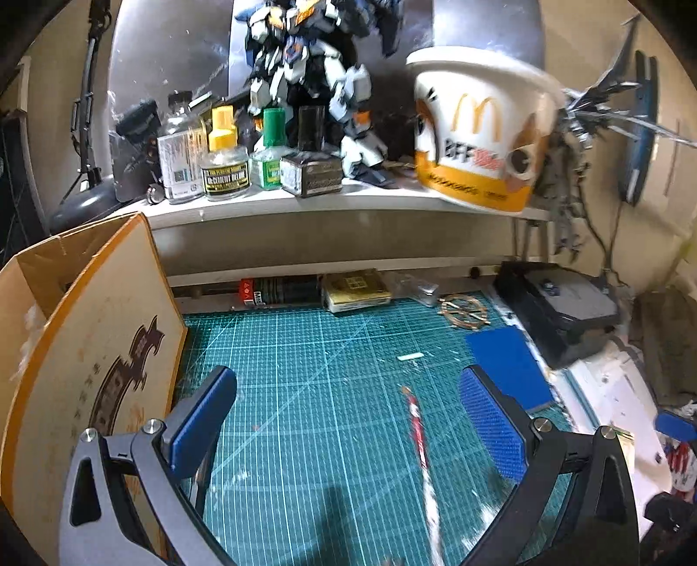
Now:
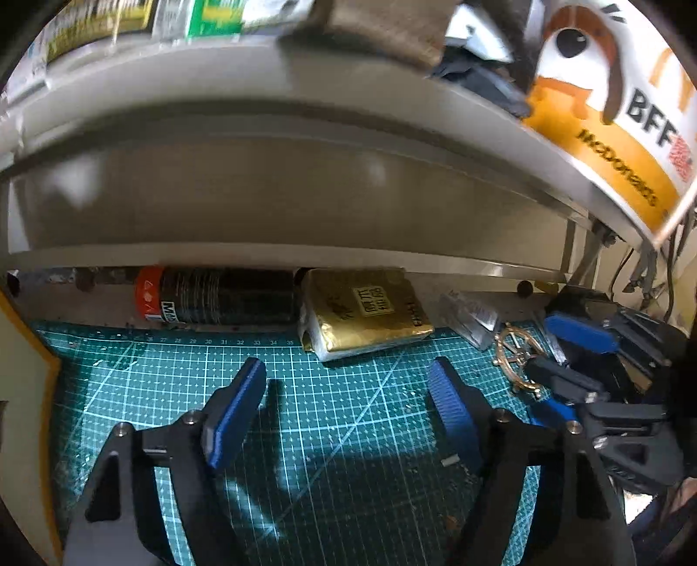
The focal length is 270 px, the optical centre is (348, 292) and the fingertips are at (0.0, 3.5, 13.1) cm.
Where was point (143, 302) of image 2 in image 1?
[244, 294]
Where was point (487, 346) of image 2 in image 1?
[434, 305]
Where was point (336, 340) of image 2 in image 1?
[335, 300]
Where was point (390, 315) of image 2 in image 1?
[365, 288]
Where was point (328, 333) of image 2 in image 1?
[333, 297]
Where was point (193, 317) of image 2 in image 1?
[269, 299]
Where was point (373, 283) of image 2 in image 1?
[357, 275]
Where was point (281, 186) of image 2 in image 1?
[306, 235]
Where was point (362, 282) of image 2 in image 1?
[351, 275]
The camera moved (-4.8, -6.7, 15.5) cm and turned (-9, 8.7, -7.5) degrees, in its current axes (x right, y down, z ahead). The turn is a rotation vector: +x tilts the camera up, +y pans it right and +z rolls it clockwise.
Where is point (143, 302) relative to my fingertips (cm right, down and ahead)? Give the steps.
Match in image 1: (244, 294)
Lens distortion: significant, but it mostly cancels in the depth
Corrected for the turn = (244, 294) rotated by (9, -8.7, 7.5) degrees = (195, 232)
Shift in y = 232 − 302 = -70 px
Pixels from centre = 232 − 292 = -60 px
Depth = (focal length × move down − pixels from centre × move ahead) ÷ shift = (270 × (-6.7) − (-60) × 15.5) ÷ (-70) = (-1809 − (-930)) ÷ (-70) = -879 ÷ (-70) = 12.6 cm
Right of the camera ≈ -12.1 cm
Down from the camera ≈ 0.6 cm
Offset = (right, down, depth) − fingertips = (-12.1, 0.6, 12.6) − (0.0, 3.5, 13.1) = (-12.1, -2.9, -0.5) cm
Between the fingers? no
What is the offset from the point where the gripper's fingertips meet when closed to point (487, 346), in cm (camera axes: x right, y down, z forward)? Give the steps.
Match in image 1: (434, 305)
Lens distortion: too large to triangulate
Depth ≈ 18.5 cm
Right of the camera ≈ 10.7 cm
Down from the camera ≈ 4.2 cm
Offset = (right, down, depth) − fingertips = (10.7, 4.2, 18.5) − (0.0, 3.5, 13.1) = (10.7, 0.7, 5.4) cm
Between the fingers? no
